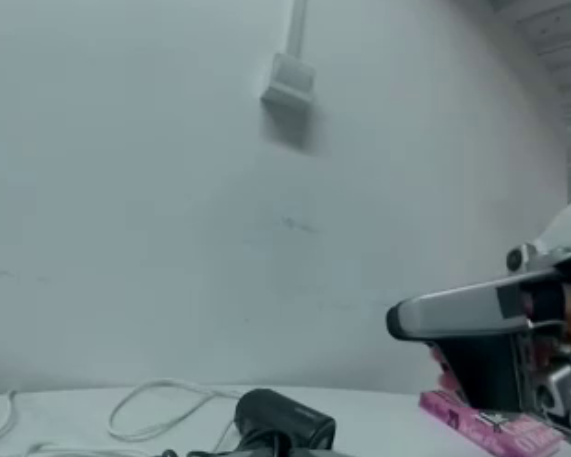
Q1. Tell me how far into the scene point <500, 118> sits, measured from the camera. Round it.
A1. Approximately 97 cm.

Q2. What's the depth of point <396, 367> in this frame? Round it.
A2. Roughly 65 cm from the viewpoint.

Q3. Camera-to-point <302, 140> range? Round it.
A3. Approximately 56 cm.

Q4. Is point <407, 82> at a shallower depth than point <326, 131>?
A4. No.

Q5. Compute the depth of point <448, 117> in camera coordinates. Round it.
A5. 79 cm.

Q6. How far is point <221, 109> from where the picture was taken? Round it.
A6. About 50 cm from the camera.

